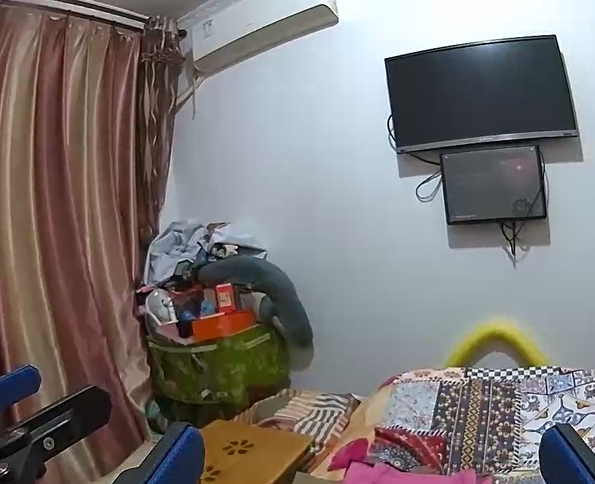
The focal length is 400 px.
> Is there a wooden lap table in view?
yes
